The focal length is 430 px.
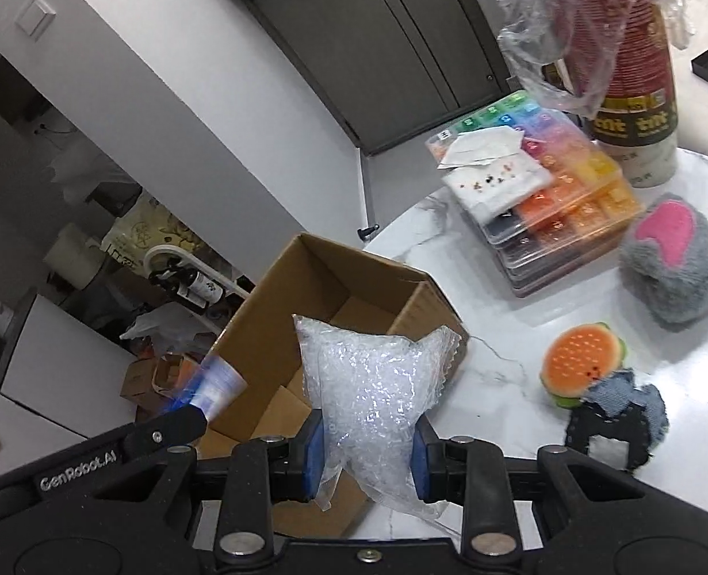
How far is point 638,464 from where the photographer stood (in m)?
0.198

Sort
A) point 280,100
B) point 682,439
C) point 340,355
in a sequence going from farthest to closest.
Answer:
point 280,100 → point 682,439 → point 340,355

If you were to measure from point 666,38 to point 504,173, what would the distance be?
0.628 ft

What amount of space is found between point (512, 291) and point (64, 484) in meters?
0.343

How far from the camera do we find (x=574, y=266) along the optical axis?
0.323m

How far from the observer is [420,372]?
0.453ft

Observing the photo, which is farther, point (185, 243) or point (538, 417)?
point (185, 243)

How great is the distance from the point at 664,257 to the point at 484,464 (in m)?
0.225

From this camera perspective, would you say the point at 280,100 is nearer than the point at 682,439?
No

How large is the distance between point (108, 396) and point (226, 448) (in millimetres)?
1597

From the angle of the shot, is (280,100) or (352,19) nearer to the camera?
(280,100)

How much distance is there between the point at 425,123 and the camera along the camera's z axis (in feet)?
6.102

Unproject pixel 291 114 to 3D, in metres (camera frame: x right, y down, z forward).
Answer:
(-0.214, -0.594, 1.379)

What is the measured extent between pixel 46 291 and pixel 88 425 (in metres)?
0.849

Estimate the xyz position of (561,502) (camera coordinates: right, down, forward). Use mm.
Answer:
(38, 39, 65)

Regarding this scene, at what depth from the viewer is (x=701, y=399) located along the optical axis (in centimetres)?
21.2

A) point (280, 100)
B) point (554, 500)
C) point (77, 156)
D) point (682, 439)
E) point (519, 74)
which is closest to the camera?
point (554, 500)

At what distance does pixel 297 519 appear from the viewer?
0.822ft

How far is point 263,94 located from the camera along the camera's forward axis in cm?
122.5

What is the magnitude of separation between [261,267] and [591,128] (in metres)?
1.008

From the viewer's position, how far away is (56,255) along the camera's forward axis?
5.135ft

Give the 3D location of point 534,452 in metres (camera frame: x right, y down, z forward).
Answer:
(0.126, 0.113, 0.264)

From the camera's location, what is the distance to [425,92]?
175.1 cm
